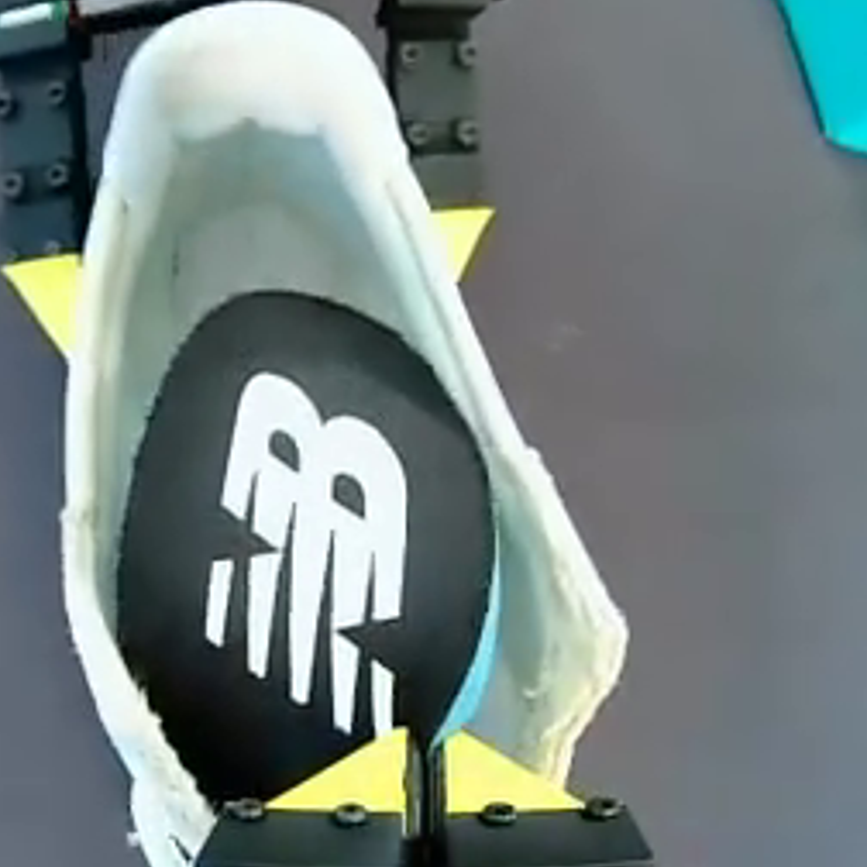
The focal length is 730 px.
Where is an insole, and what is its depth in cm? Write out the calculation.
Position in the image: (304, 541)
Edges: (122, 547), (493, 547)
Size in pixels = 493 - 122 = 371 px
Real size ≈ 6.5 cm
Distance = focal length · real size / size in pixels = 730 · 6.5 / 371 = 12.8 cm
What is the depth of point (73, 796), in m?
0.182
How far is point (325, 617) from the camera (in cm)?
11.9
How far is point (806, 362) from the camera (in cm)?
25.6
